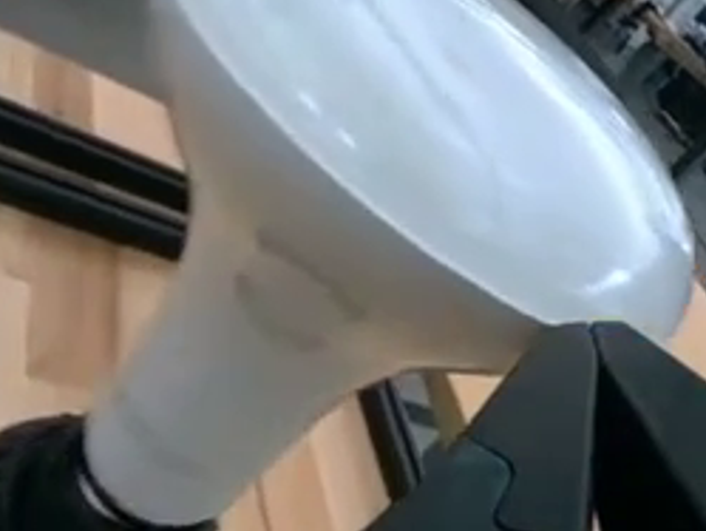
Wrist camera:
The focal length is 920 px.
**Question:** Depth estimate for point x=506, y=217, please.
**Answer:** Approx. 11.8 centimetres

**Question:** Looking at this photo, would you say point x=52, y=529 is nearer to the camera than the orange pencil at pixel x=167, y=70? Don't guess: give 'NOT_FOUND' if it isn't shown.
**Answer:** NOT_FOUND

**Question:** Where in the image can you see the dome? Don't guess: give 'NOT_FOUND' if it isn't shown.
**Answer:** x=562, y=299

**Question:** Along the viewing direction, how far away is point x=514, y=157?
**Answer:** Approx. 12.3 centimetres

